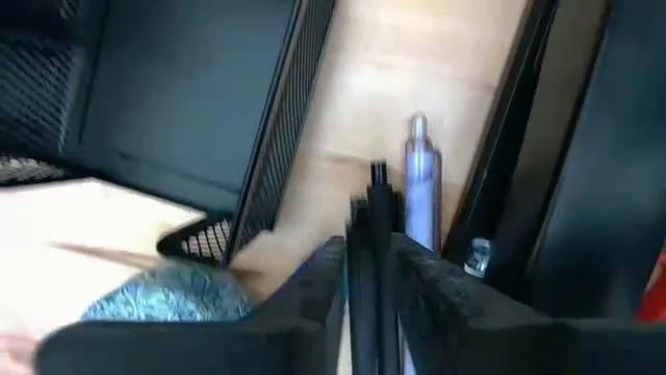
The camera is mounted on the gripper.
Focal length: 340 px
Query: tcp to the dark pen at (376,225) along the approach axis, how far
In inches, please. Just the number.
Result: 0.9
